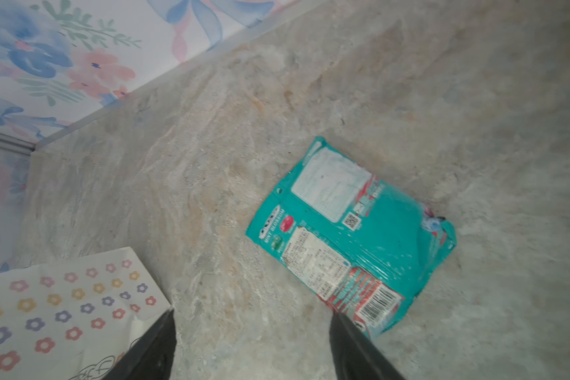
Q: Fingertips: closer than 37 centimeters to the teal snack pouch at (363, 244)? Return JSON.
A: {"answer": true}
